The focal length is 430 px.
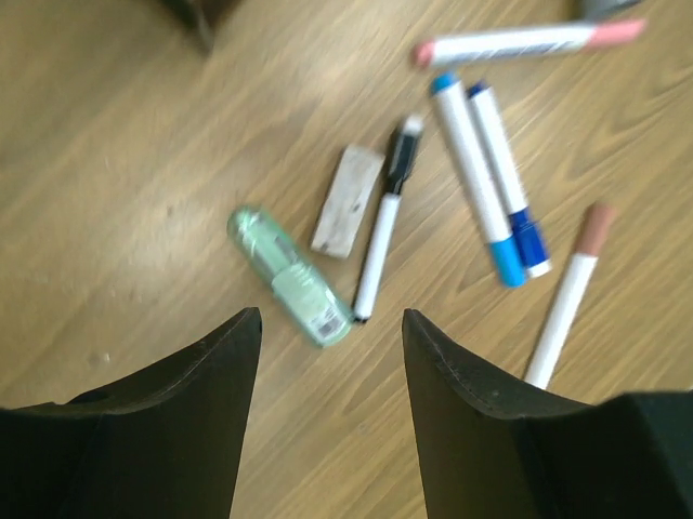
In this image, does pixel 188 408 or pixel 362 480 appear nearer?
pixel 188 408

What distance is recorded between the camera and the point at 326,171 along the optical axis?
0.220 meters

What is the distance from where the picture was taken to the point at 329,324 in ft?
0.733

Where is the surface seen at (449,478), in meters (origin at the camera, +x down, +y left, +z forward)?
(0.040, -0.019, 0.078)

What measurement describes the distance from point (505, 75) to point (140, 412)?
0.234 m

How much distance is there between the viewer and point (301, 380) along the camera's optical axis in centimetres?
24.3

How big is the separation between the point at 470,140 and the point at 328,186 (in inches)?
3.05

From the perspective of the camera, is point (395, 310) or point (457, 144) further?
point (395, 310)

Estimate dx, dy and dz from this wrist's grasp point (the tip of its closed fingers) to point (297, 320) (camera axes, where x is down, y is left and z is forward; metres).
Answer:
(0.011, 0.021, 0.077)

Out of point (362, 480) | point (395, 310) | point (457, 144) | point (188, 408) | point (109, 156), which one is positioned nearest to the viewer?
point (188, 408)

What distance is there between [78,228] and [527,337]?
258 millimetres

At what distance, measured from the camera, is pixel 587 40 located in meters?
0.219

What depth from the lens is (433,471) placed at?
93mm

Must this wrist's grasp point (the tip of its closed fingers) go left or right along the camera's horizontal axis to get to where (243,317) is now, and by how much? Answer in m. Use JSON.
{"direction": "left", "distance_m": 0.027}

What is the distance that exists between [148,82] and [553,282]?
0.247m

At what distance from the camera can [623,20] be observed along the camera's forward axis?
9.04 inches

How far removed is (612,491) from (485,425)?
0.072 feet

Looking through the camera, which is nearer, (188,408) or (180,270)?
(188,408)

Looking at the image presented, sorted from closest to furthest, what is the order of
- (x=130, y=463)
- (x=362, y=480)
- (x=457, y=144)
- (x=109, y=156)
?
(x=130, y=463), (x=109, y=156), (x=457, y=144), (x=362, y=480)

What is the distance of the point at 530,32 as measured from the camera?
21.5cm

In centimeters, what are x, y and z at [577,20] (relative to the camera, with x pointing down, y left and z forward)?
(-13.2, -12.3, 22.5)

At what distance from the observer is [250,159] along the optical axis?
0.213m

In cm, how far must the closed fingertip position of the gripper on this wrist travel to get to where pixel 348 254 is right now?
8.6

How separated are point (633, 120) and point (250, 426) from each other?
11.21 inches

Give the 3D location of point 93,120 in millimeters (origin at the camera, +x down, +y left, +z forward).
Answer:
(-68, 120, 197)

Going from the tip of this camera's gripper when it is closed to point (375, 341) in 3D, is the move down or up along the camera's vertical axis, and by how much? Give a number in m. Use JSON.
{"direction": "down", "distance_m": 0.026}

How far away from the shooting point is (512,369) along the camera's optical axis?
10.47 inches
